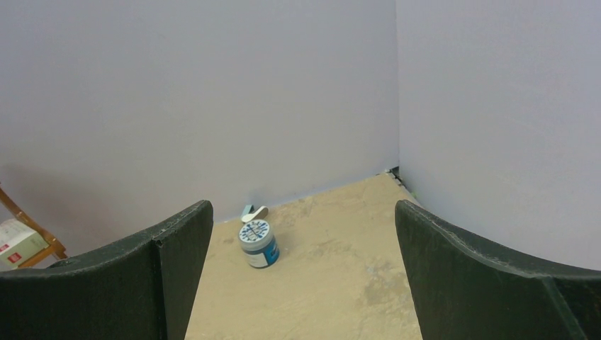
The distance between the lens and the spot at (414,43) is 556 mm.
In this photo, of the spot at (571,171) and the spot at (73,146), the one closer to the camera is the spot at (571,171).
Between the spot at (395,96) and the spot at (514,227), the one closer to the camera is the spot at (514,227).
